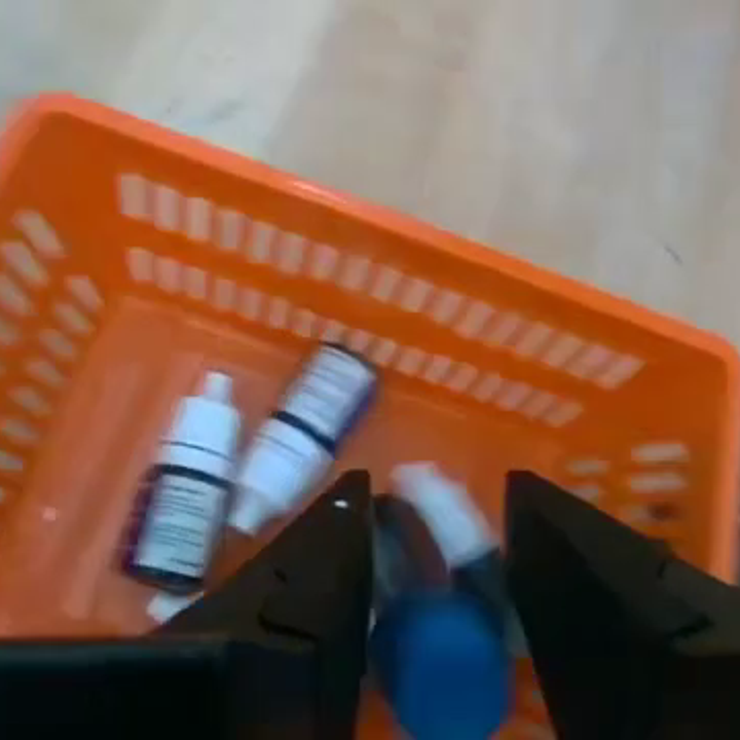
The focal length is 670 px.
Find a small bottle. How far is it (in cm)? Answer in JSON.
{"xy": [188, 482], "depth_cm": 14.7}
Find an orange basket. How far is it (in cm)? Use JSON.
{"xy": [142, 264], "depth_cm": 16.0}
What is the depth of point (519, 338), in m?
0.15
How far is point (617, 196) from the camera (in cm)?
21.8
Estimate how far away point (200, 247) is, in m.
0.15
